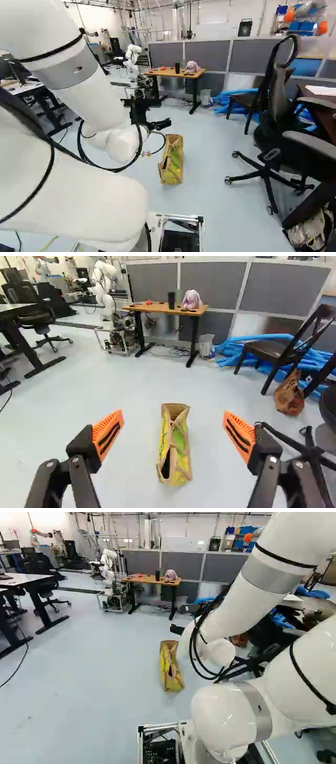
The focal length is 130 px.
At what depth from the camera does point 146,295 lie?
183.7 cm

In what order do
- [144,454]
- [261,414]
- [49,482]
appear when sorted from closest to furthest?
[49,482] < [144,454] < [261,414]

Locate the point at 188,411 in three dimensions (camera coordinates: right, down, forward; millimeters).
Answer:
(141, 204, 867)

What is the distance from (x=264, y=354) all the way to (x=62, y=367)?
2.573 metres

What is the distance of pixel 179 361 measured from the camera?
187.5cm

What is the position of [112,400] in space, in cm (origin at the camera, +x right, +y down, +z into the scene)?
(-57.4, 19.8, 134.2)

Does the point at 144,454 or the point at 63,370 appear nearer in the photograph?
the point at 144,454

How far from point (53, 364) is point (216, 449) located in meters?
2.451

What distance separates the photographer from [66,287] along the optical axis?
232.85 inches

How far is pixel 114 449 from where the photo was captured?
95.4 centimetres

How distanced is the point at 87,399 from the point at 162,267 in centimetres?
181.5

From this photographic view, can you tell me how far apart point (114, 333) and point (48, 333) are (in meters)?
2.376

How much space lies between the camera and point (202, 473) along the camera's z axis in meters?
0.822

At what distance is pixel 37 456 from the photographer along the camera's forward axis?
3.065ft

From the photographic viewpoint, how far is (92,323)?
140.52 inches

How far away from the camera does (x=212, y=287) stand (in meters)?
1.629

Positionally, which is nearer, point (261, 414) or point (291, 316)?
point (261, 414)

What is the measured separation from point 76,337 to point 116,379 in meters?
2.025

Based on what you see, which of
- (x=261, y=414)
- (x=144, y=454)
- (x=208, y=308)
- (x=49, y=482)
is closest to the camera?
(x=49, y=482)

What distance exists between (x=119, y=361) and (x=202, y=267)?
161.6cm

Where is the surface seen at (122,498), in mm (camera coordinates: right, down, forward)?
(-270, 699, 733)

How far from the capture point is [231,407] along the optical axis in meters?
1.209

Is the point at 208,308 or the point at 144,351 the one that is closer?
the point at 208,308
